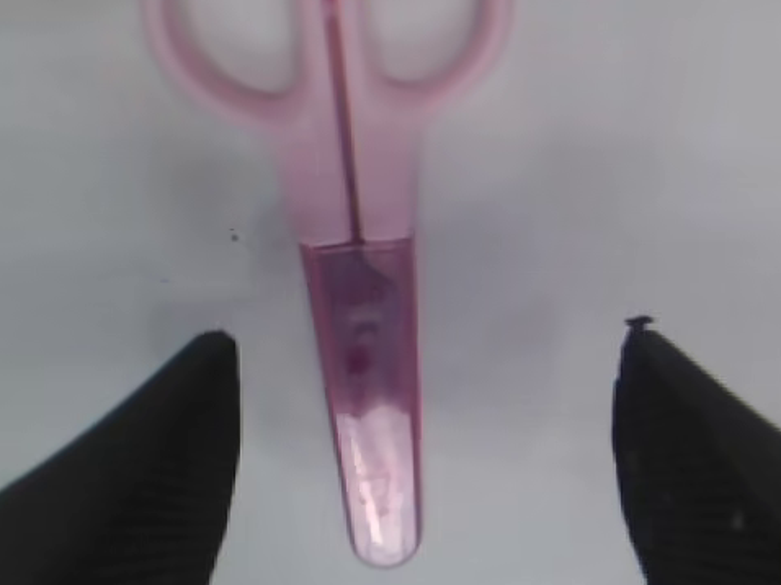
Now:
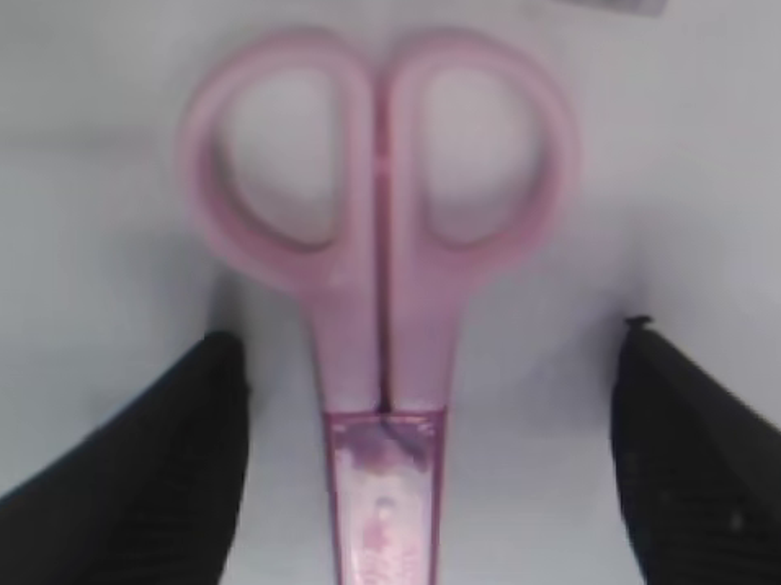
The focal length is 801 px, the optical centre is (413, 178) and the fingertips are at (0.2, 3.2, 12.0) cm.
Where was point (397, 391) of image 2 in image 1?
[367, 222]
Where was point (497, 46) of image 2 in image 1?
out of view
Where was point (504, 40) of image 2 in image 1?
out of view
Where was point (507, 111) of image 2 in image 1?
out of view
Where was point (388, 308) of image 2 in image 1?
[350, 146]
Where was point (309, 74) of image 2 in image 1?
out of view
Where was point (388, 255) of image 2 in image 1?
[345, 97]
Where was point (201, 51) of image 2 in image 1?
out of view
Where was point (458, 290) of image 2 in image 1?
[413, 127]
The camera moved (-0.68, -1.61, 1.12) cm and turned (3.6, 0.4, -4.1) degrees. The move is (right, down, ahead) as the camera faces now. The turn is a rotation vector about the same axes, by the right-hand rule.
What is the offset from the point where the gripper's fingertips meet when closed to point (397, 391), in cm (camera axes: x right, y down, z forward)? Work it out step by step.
In image 1: (367, 222)
Lens distortion: small
Without the rotation = (367, 222) rotated by (-3.6, -0.4, 4.1) degrees = (356, 269)
Disparity in y = 269 − 391 = -122 px
Pixels from centre = 269 − 178 = 91 px
Depth = (focal length × move down − pixels from centre × move ahead) ÷ disparity = (801 × (-1.61) − 91 × 1.12) ÷ (-122) = (-1289.61 − 101.92) ÷ (-122) = -1391.53 ÷ (-122) = 11.4 cm
Right of the camera = (x − centre x) × depth ÷ focal length = (397 − 413) × 11.4 ÷ 801 = -0.2 cm
Down from the camera = (y − centre y) × depth ÷ focal length = (391 − 178) × 11.4 ÷ 801 = 3.0 cm
From the fingertips = (right, down, depth) − fingertips = (-0.2, 3.0, 11.4) − (0.2, 3.2, 12.0) = (-0.4, -0.2, -0.6) cm
Would closing now pinch that exact spot? yes
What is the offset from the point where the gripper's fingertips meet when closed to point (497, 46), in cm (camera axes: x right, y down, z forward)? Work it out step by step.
In image 1: out of view, so can't triangulate
Depth ≈ 10.1 cm
Right of the camera = (x − centre x) × depth ÷ focal length = (497 − 413) × 10.1 ÷ 801 = 1.1 cm
Down from the camera = (y − centre y) × depth ÷ focal length = (46 − 178) × 10.1 ÷ 801 = -1.7 cm
From the fingertips = (right, down, depth) − fingertips = (1.1, -1.7, 10.1) − (0.2, 3.2, 12.0) = (0.9, -4.9, -1.9) cm
Would closing now pinch that exact spot? no
